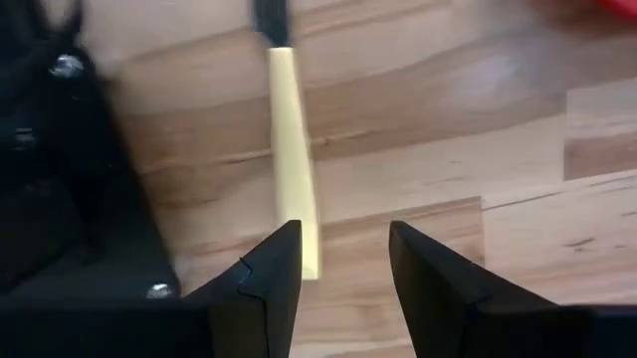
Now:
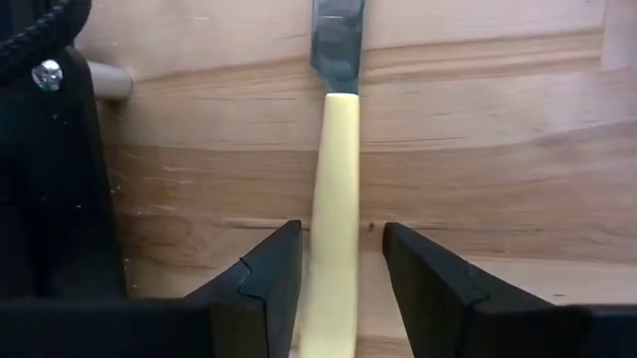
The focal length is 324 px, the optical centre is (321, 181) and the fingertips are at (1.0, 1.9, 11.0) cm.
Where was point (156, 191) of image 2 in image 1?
[159, 149]
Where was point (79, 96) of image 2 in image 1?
[90, 81]
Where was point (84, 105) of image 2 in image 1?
[96, 88]
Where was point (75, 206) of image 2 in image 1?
[105, 167]
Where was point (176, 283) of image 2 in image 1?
[192, 220]
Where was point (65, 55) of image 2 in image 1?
[73, 49]
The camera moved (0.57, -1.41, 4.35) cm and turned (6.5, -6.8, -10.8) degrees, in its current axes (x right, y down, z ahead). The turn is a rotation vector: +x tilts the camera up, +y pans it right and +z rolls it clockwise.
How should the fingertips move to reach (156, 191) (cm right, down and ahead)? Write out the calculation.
In image 1: (159, 149)
Lens distortion: small
Without the rotation = (159, 149) rotated by (-6.5, 6.8, 10.8) degrees = (210, 162)
Disparity in x = 210 − 156 = 54 px
Pixels from centre = 210 − 321 = -111 px
Depth = (focal length × move right − pixels from centre × move ahead) / disparity = (324 × 0.57 − (-111) × 4.35) / 54 = (184.68 − (-482.85)) / 54 = 667.53 / 54 = 12.4 cm
Right of the camera = (x − centre x) × depth / focal length = (156 − 321) × 12.4 / 324 = -6.3 cm
Down from the camera = (y − centre y) × depth / focal length = (191 − 181) × 12.4 / 324 = 0.4 cm
Offset = (right, down, depth) − fingertips = (-6.3, 0.4, 12.4) − (1.0, 1.9, 11.0) = (-7.3, -1.5, 1.4) cm
Would the fingertips close on that exact spot? no
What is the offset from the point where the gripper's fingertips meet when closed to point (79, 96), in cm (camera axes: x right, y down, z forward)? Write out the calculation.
In image 1: (90, 81)
Lens distortion: small
Without the rotation = (90, 81) rotated by (-6.5, 6.8, 10.8) degrees = (166, 92)
Disparity in x = 166 − 79 = 87 px
Pixels from centre = 166 − 321 = -155 px
Depth = (focal length × move right − pixels from centre × move ahead) / disparity = (324 × 0.57 − (-155) × 4.35) / 87 = (184.68 − (-674.25)) / 87 = 858.93 / 87 = 9.9 cm
Right of the camera = (x − centre x) × depth / focal length = (79 − 321) × 9.9 / 324 = -7.4 cm
Down from the camera = (y − centre y) × depth / focal length = (96 − 181) × 9.9 / 324 = -2.6 cm
Offset = (right, down, depth) − fingertips = (-7.4, -2.6, 9.9) − (1.0, 1.9, 11.0) = (-8.4, -4.5, -1.1) cm
Would the fingertips close on that exact spot? no
